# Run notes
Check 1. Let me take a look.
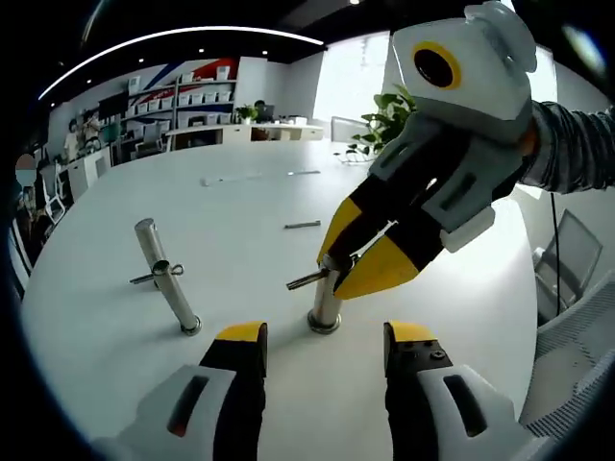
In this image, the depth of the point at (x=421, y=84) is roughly 0.079 metres.
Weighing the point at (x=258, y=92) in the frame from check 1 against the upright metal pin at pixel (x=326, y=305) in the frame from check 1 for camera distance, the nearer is the upright metal pin at pixel (x=326, y=305) in the frame from check 1.
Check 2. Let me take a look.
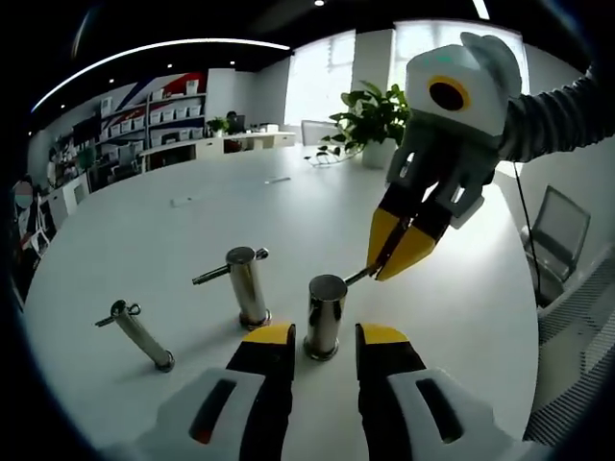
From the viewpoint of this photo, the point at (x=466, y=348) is 0.123 metres away.
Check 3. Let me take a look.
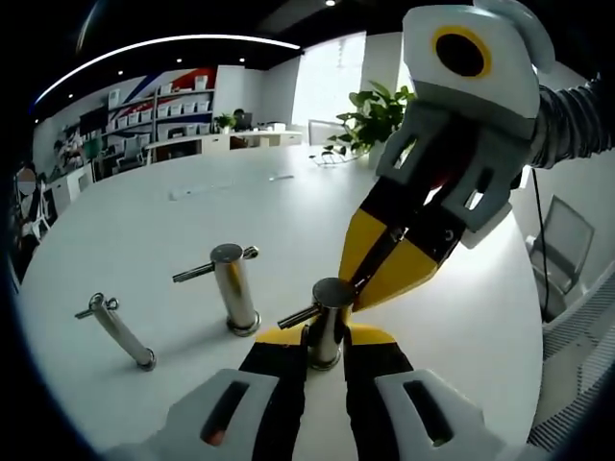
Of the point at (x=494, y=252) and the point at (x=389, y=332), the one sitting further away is the point at (x=494, y=252).
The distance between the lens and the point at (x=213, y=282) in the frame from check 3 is 0.163 metres.
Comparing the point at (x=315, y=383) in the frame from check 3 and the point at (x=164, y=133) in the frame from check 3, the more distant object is the point at (x=164, y=133) in the frame from check 3.
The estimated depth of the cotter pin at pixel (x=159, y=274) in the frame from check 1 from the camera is 0.087 metres.
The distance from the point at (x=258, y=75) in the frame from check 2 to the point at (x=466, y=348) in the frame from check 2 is 6.229 metres.
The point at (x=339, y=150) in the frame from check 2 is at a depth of 0.626 metres.
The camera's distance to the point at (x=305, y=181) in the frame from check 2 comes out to 0.485 metres.
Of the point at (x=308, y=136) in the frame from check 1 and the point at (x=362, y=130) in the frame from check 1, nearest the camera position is the point at (x=362, y=130) in the frame from check 1.
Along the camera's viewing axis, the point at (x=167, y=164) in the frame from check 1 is 0.497 metres out.
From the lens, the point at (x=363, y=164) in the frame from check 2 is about 0.771 metres away.
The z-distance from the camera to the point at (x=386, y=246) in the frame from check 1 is 0.100 metres.
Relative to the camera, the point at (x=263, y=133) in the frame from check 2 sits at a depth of 2.923 metres.
